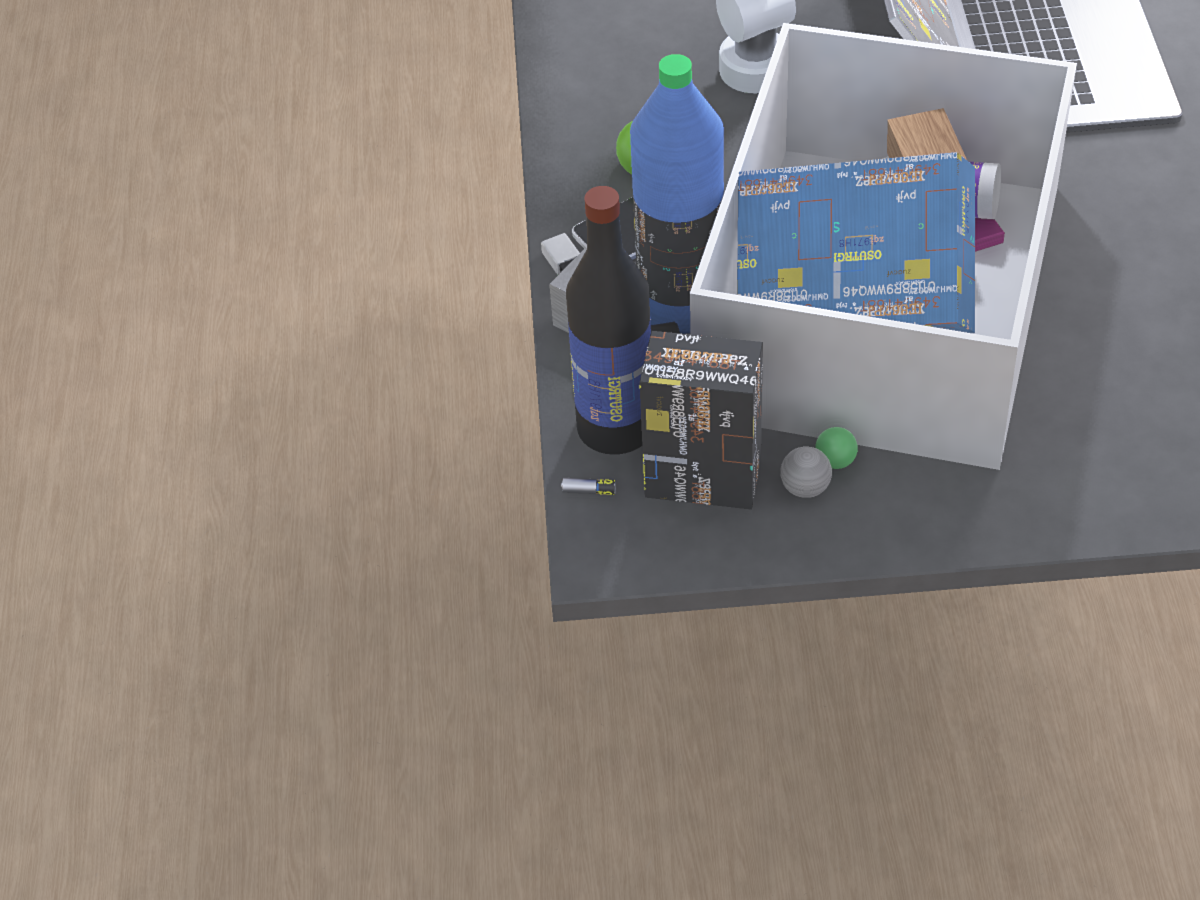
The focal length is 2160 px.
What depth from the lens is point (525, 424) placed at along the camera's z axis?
3194 mm

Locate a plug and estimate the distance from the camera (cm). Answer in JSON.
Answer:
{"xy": [559, 252], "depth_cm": 224.1}

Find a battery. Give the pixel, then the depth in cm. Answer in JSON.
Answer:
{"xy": [588, 486], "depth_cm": 204.2}

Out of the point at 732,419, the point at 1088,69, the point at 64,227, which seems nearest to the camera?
the point at 732,419

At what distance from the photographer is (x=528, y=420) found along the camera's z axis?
319.8 centimetres

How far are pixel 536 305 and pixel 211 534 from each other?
1.032 meters

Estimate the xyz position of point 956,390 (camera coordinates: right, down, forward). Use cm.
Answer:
(32.7, -5.5, 198.3)

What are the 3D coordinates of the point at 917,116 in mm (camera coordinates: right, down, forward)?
(324, -341, 2207)

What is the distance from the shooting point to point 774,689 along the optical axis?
9.416 feet

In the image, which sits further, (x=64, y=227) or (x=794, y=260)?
(x=64, y=227)

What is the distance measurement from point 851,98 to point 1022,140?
183 millimetres

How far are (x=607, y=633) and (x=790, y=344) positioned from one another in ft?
3.348

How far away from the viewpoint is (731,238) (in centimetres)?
210.4

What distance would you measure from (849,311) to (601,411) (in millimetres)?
250

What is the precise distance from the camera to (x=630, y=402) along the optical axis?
2031 mm

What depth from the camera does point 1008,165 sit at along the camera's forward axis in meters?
2.279

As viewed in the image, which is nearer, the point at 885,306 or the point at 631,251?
the point at 885,306

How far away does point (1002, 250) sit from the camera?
2.234 meters

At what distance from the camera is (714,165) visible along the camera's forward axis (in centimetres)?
203.1
